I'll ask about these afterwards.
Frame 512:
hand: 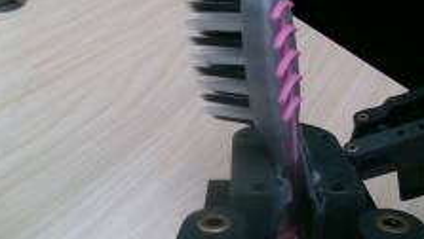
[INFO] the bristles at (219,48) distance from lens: 9 centimetres
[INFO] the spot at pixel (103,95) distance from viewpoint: 35 centimetres
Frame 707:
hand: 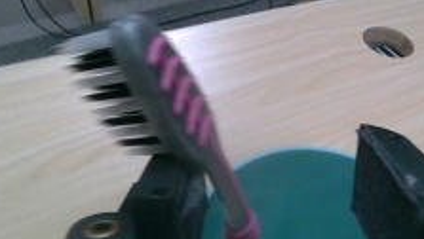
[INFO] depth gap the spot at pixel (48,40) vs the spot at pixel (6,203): 113 centimetres
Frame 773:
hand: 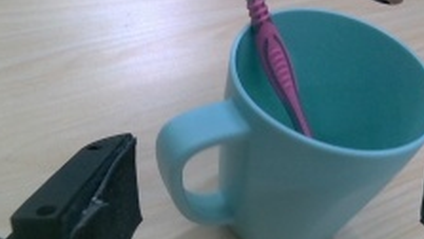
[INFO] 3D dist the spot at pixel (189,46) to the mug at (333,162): 21 centimetres
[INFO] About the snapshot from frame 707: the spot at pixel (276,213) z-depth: 17 centimetres
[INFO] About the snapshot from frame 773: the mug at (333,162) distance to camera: 14 centimetres
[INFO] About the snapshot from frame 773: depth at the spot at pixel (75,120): 26 centimetres
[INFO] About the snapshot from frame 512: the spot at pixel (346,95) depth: 44 centimetres
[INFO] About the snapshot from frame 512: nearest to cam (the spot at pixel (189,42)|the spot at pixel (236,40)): The spot at pixel (236,40)
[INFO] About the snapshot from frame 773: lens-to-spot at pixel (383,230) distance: 23 centimetres
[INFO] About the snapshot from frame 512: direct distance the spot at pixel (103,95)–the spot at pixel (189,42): 12 centimetres
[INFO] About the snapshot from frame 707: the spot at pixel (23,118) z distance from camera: 29 centimetres
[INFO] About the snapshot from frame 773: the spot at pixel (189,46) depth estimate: 32 centimetres
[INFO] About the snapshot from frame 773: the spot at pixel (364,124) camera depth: 21 centimetres
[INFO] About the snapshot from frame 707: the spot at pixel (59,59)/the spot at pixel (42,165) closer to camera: The spot at pixel (42,165)
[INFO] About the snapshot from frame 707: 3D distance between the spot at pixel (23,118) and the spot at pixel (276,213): 20 centimetres
